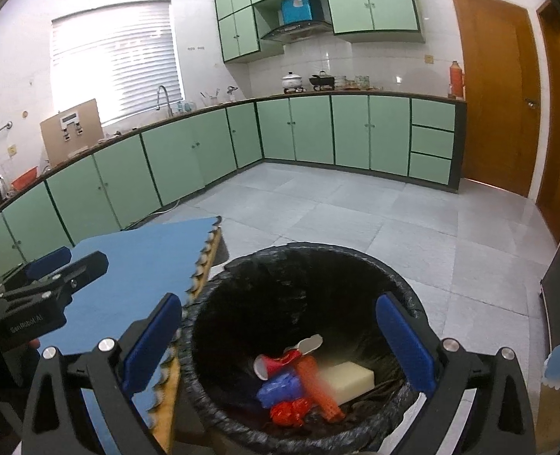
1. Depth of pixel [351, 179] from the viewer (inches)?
About 75.9 in from the camera.
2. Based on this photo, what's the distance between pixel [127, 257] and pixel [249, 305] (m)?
About 0.335 m apart.
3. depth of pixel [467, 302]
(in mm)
About 739 mm from the camera.
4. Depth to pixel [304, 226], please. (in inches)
55.7 in.
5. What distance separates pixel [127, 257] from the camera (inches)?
It's roughly 18.9 in from the lens.
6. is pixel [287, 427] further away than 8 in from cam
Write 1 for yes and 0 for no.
1
